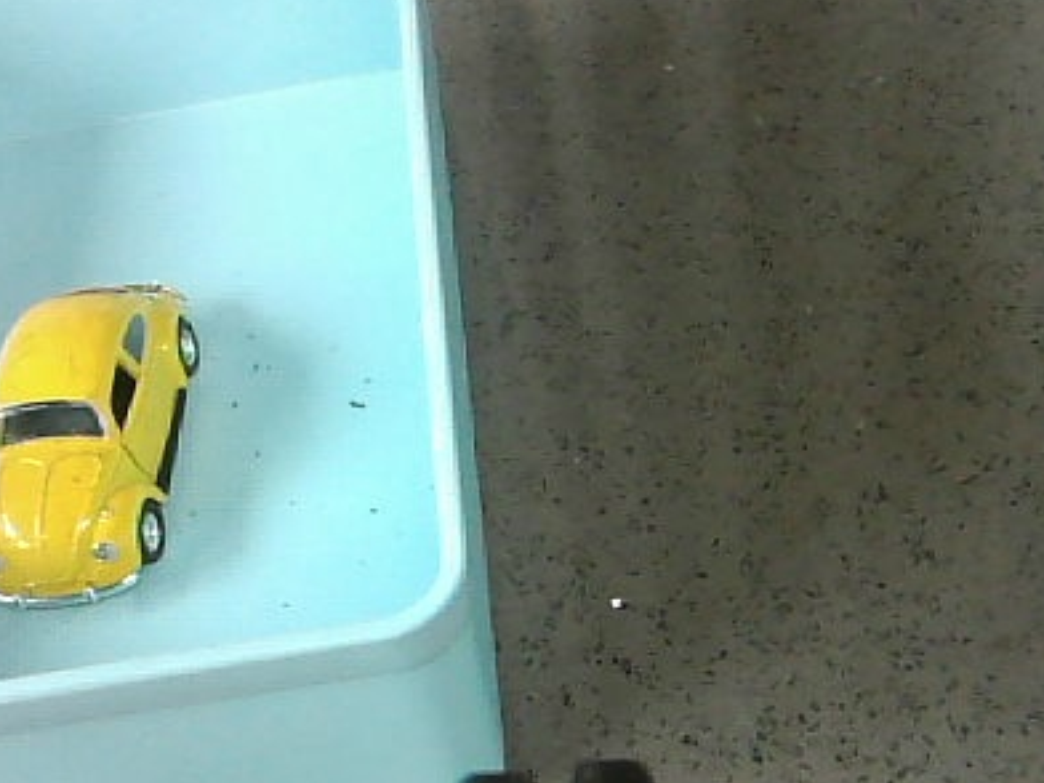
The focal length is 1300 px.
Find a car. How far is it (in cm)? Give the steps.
Location: (94, 371)
Endpoints: (53, 604), (109, 289)
Size in pixels = sqrt((109 - 53)**2 + (604 - 289)**2) = 320 px
Physical size ~ 9.1 cm
Distance = focal length * physical size / size in pixels = 1300 * 9.1 / 320 = 37.0 cm
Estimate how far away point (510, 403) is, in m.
0.383
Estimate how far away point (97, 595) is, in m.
0.351
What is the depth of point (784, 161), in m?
0.430
